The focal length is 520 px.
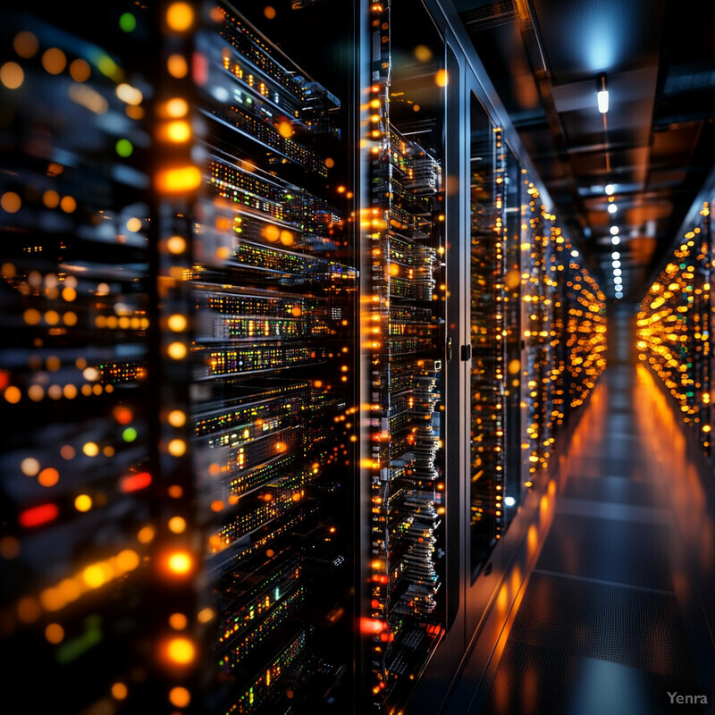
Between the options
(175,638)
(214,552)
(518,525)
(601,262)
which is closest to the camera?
(175,638)

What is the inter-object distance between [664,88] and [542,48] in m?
1.14

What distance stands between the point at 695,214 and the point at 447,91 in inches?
214

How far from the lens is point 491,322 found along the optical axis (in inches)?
108

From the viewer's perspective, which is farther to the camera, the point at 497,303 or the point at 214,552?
the point at 497,303

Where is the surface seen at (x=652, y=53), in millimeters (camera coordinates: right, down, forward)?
(1570, -1618, 2746)

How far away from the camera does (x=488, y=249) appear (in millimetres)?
2758

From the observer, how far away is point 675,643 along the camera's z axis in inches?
90.2

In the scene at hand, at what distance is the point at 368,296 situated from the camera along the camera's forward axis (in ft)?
4.02

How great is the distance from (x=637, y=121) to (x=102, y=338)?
13.6ft

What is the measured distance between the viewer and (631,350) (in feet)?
69.2

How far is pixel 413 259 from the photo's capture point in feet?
5.70

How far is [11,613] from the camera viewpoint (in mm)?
621

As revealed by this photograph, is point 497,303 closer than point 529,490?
Yes

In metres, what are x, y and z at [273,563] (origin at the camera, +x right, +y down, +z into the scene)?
(-0.18, 0.44, 1.11)

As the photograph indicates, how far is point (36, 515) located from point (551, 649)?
2.32 m

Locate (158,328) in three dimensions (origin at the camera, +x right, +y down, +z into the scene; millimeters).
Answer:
(-236, -35, 614)

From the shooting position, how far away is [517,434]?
11.0ft

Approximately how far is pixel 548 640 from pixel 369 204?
7.09 ft

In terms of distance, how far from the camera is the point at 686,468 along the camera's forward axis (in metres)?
5.29

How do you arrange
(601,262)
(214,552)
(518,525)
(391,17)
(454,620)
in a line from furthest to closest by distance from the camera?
(601,262) > (518,525) > (454,620) > (391,17) > (214,552)

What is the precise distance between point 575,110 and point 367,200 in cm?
296

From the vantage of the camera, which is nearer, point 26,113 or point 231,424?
point 26,113
